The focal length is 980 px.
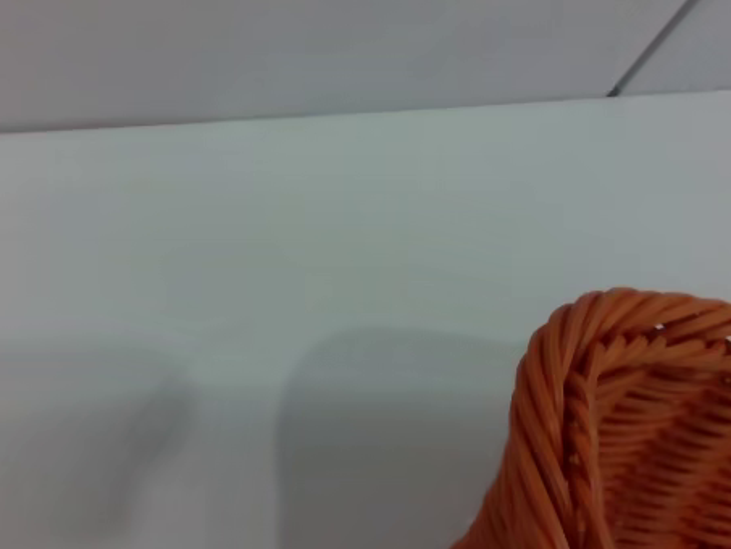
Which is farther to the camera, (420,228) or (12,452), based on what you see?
(420,228)

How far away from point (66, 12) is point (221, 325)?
9.9cm

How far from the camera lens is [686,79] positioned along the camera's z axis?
408mm

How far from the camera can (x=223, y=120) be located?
334 mm

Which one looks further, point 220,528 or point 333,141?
point 333,141

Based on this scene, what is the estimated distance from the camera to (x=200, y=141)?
325mm

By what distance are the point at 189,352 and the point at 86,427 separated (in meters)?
0.037

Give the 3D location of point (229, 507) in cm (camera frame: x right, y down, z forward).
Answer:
(-3.7, 6.3, 26.4)

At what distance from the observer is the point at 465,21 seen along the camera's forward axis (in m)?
0.329

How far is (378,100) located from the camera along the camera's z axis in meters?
0.351

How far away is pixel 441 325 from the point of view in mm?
318

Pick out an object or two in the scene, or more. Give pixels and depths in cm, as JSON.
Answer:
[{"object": "table", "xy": [110, 254], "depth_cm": 29.2}, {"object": "orange basket", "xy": [643, 480], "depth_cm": 28.5}]

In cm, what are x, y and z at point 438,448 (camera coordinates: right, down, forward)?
(2.1, 5.2, 29.5)

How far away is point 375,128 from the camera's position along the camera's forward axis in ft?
1.157

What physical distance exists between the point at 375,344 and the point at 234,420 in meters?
0.053

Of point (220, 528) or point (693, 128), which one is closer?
point (220, 528)

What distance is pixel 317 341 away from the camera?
0.300m

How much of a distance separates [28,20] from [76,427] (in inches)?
4.42
